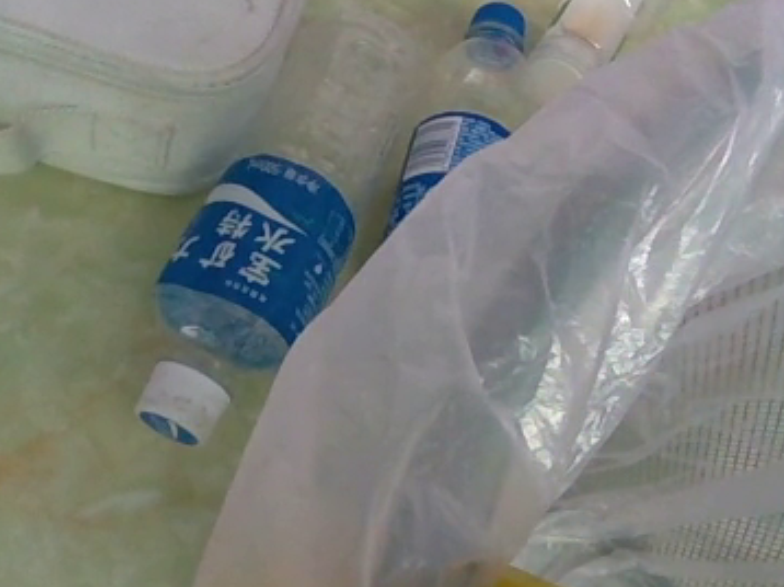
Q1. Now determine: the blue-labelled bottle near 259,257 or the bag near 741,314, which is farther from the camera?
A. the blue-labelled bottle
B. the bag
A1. A. the blue-labelled bottle

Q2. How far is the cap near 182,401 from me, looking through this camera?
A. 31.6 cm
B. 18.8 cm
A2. A. 31.6 cm

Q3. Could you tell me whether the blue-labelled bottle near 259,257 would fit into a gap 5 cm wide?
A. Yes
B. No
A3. B. No

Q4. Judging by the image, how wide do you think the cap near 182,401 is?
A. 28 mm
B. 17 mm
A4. A. 28 mm

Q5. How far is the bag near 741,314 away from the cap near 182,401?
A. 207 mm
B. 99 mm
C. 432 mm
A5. A. 207 mm

